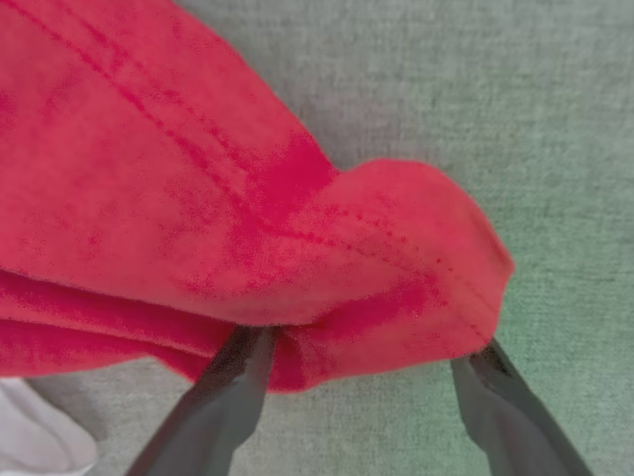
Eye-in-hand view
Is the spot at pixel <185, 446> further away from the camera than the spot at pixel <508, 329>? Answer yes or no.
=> No.
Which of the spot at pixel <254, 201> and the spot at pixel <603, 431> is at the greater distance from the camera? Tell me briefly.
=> I'd go with the spot at pixel <603, 431>.
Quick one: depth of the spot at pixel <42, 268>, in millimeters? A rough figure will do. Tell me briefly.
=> About 89 mm from the camera.
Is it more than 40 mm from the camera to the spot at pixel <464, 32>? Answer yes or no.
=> Yes.
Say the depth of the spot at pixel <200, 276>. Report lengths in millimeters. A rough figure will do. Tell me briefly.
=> The depth is 87 mm.
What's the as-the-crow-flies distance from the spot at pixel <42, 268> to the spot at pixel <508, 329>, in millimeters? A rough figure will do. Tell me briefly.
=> ~98 mm
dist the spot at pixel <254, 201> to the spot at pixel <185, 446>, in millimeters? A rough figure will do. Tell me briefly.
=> I'd say 42 mm.
